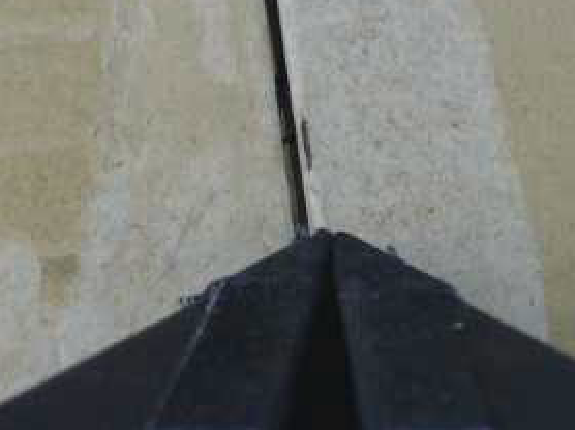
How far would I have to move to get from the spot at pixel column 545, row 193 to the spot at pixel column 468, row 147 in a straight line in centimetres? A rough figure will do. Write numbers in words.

One centimetre

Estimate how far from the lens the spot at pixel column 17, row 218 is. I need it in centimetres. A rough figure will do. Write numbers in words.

Seventeen centimetres

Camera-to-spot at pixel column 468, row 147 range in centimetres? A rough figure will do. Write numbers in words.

Seventeen centimetres

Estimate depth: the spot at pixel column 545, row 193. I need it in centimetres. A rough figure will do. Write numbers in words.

Seventeen centimetres

